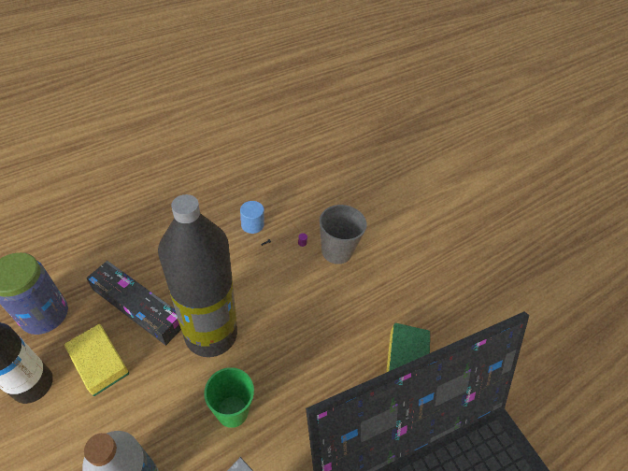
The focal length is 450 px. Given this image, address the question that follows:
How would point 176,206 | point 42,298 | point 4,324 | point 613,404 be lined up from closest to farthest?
point 176,206
point 4,324
point 42,298
point 613,404

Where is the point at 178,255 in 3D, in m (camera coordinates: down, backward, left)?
(0.024, -0.525, 0.161)

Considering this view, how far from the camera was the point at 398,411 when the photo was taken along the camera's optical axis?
568 millimetres

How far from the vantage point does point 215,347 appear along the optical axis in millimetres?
692

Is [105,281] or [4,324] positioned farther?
[105,281]

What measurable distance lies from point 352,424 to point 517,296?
45.4 cm

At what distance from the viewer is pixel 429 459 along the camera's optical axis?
0.640 metres

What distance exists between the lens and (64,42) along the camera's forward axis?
1264 mm

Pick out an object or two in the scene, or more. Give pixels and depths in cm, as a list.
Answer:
- cup (229, 395): 67.1 cm
- sponge (96, 360): 66.3 cm
- cylinder (252, 217): 84.6 cm
- box (135, 302): 72.0 cm

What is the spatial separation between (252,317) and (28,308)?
343 millimetres

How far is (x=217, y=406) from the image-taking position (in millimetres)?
653

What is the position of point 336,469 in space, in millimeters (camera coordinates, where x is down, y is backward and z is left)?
(293, -571, -28)

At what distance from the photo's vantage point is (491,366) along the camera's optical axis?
61.5 cm

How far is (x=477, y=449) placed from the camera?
0.654 metres

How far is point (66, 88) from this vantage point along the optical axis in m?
1.129

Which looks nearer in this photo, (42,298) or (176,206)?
(176,206)

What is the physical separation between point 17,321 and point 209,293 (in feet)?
1.129

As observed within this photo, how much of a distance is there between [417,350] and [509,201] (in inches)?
17.67
